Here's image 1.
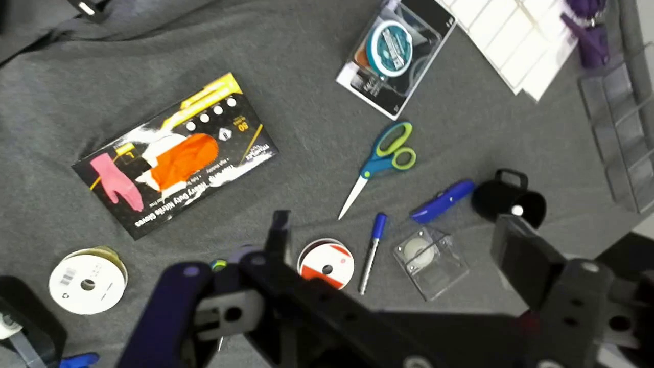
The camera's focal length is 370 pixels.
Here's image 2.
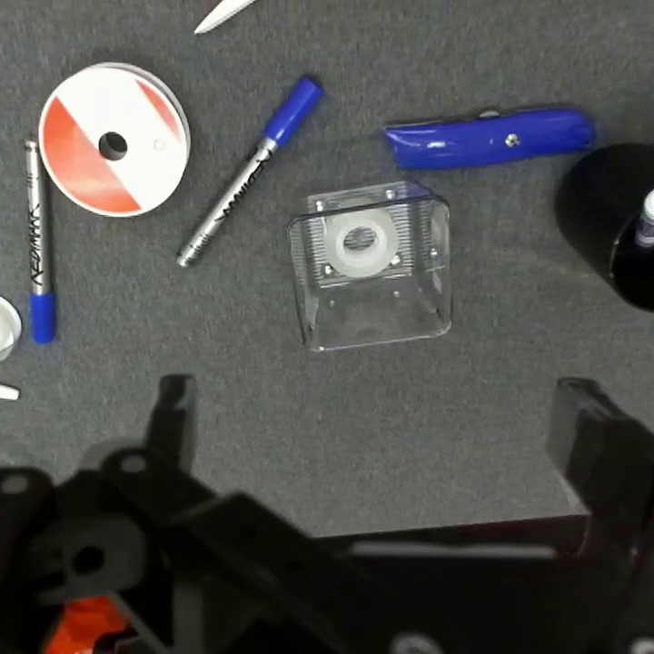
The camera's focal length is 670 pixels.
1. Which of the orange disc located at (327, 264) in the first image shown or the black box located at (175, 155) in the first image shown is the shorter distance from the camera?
The black box.
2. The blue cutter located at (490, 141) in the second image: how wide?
Roughly 3.6 cm.
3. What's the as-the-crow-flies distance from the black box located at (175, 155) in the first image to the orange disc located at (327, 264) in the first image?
Roughly 31.5 cm.
